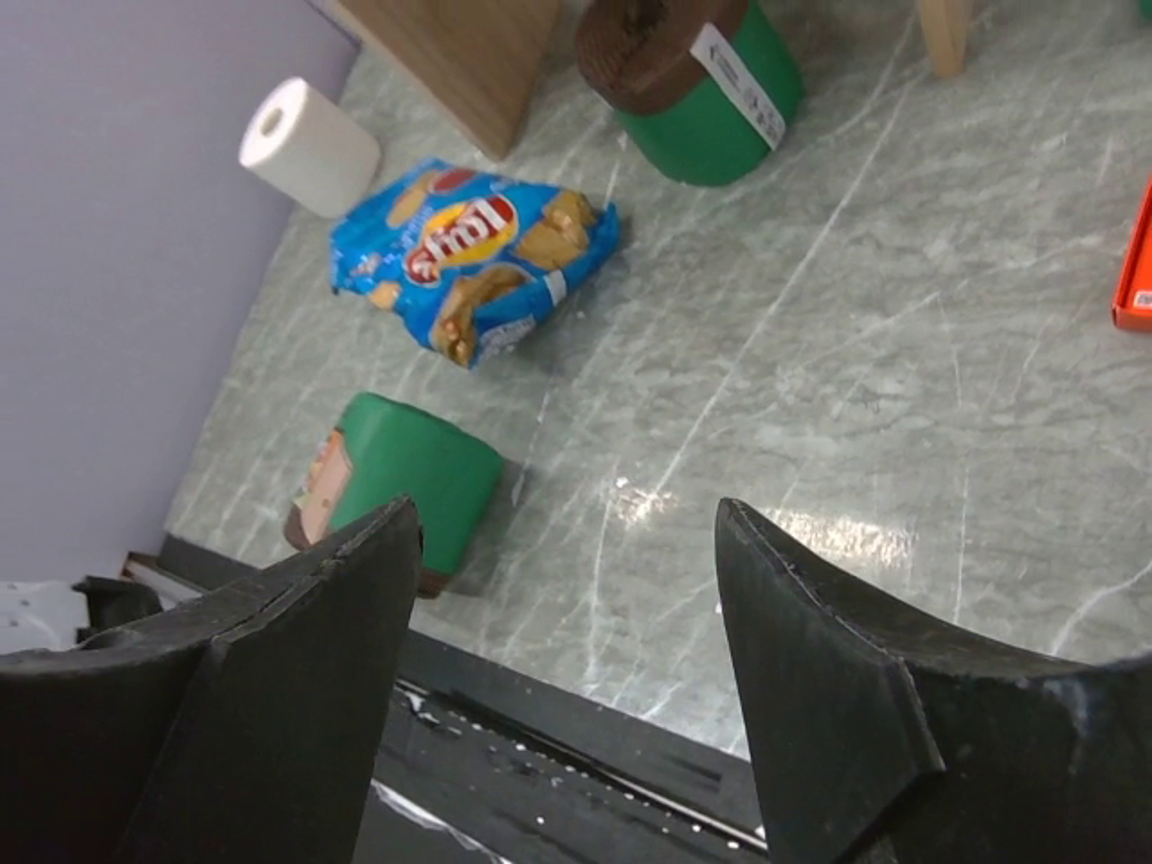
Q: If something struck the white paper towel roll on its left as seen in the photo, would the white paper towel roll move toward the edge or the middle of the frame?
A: the middle
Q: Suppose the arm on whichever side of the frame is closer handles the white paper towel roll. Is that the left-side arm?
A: yes
